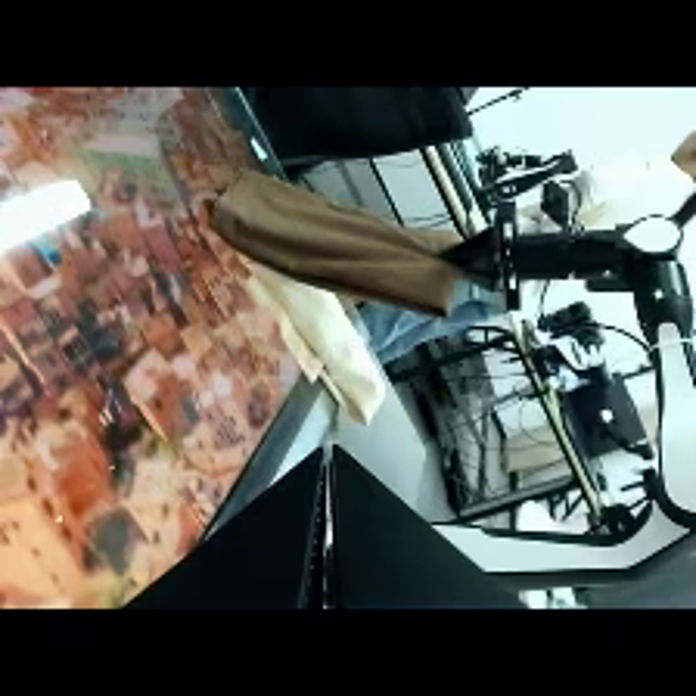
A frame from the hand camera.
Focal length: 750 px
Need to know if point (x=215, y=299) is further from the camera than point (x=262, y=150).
Nope.
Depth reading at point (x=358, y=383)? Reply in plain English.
The z-distance from the camera to point (x=358, y=383) is 106.5 centimetres.
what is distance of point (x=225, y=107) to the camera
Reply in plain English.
The distance from the camera to point (x=225, y=107) is 109.1 centimetres.
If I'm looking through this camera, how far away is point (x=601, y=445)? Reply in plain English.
The distance between the lens and point (x=601, y=445) is 337.4 centimetres.
